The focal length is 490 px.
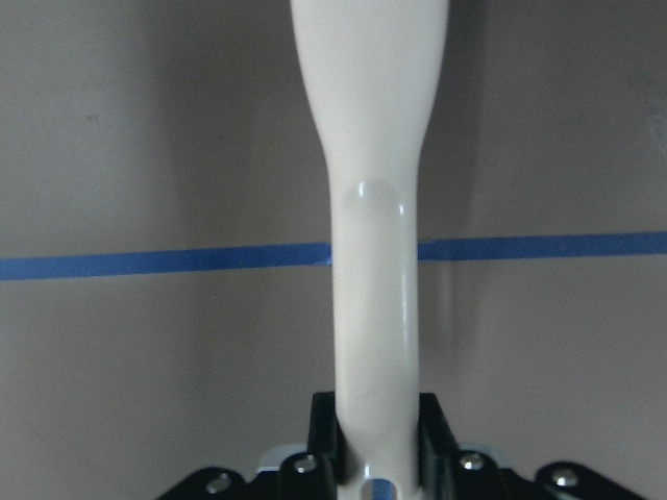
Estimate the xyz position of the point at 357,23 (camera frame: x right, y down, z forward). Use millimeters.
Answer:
(4, -61, 130)

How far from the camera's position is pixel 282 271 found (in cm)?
20.2

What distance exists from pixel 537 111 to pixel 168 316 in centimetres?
16.8

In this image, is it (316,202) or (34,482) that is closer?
(316,202)

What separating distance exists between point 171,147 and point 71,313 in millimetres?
89

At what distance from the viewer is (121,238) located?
0.199 m

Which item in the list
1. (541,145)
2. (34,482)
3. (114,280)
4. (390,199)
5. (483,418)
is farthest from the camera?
(34,482)

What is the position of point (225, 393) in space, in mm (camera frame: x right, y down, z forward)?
(-53, 64, 222)

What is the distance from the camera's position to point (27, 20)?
0.166 metres

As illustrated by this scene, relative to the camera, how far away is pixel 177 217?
0.640 feet

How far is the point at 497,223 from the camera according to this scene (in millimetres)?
193

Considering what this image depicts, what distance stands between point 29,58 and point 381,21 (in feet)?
0.421

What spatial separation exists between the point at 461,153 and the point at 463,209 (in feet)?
0.073

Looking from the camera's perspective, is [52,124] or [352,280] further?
[52,124]

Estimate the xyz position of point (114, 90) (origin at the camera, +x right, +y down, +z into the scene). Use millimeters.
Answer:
(-82, -58, 176)

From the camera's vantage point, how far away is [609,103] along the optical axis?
175 millimetres

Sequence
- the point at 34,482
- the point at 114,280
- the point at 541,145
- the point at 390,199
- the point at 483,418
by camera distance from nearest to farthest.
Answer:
the point at 390,199, the point at 541,145, the point at 114,280, the point at 483,418, the point at 34,482

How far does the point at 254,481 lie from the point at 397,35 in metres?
0.117

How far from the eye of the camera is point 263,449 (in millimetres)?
237

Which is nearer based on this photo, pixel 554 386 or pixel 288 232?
pixel 288 232

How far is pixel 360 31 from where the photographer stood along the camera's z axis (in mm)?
131

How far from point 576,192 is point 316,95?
0.364 ft

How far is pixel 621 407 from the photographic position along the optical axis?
22.6 cm
